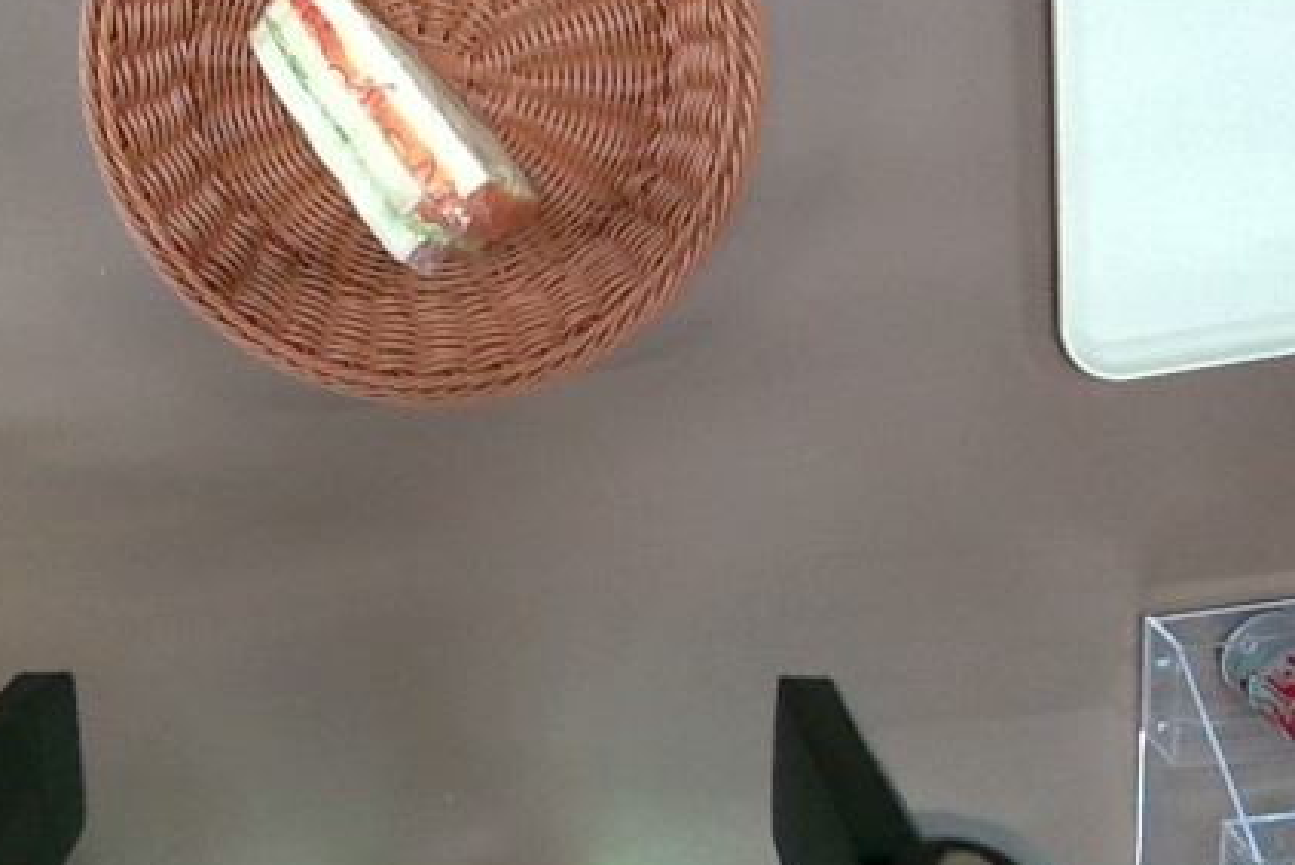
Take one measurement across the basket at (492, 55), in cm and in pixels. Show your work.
True size ≈ 28.9 cm
Edge pixels: (83, 55), (762, 55)
Size in pixels = 762 − 83 = 679 px
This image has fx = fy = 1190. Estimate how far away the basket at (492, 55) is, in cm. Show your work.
Distance from the camera = focal length × true size / size in pixels = 1190 × 28.9 / 679 = 50.6 cm
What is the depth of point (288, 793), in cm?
67.7
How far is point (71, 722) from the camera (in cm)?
14.9
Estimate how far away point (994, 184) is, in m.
0.582
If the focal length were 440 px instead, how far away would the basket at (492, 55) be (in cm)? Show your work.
Distance from the camera = focal length × true size / size in pixels = 440 × 28.9 / 679 = 18.7 cm
